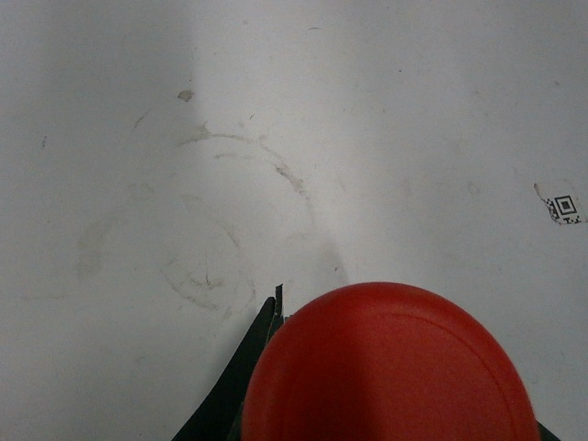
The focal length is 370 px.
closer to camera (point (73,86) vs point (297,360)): Point (297,360)
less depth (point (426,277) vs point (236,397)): Point (236,397)
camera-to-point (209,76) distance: 14 cm
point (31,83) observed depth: 13 cm
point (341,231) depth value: 13 cm
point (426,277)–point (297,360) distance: 8 cm
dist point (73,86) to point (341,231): 11 cm
